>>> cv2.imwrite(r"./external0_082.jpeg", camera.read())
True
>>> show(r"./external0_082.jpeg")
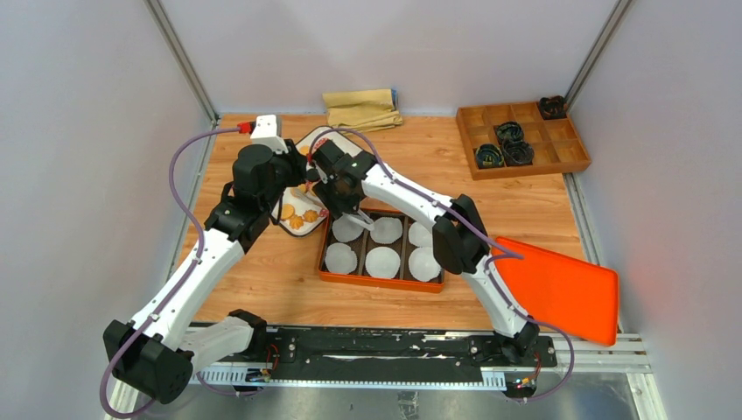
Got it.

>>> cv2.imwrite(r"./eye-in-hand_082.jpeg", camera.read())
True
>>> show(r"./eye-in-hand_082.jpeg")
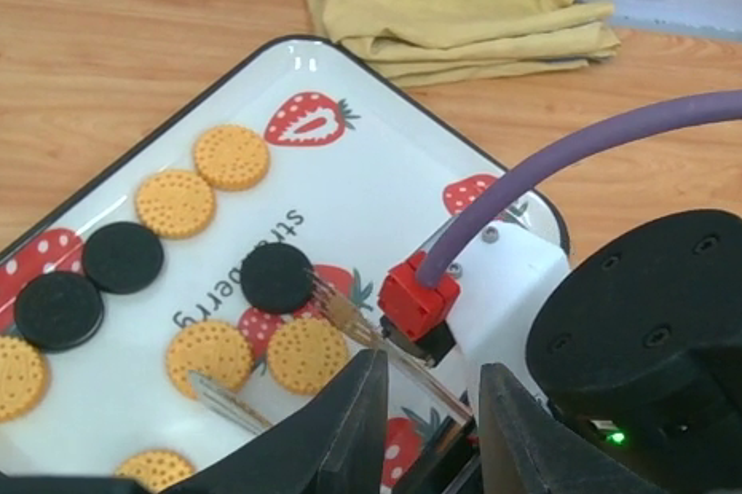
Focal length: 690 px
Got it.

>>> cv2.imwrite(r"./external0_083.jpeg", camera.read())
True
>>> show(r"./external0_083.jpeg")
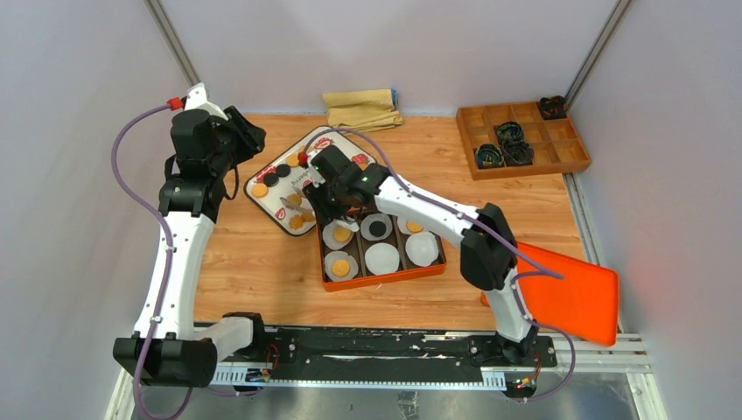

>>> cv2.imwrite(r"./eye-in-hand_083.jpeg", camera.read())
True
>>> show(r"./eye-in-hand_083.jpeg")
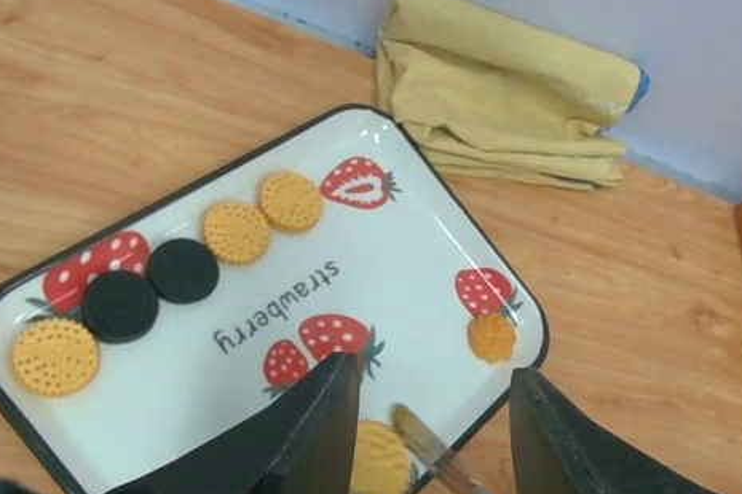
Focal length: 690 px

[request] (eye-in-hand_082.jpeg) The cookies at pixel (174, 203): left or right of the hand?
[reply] Left!
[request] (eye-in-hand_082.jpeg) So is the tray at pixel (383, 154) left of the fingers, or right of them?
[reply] Left!
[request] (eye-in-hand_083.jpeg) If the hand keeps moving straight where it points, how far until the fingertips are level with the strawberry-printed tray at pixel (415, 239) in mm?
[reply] Approximately 309 mm.
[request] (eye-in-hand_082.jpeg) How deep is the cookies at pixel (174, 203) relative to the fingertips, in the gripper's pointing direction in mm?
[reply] I'd say 235 mm.
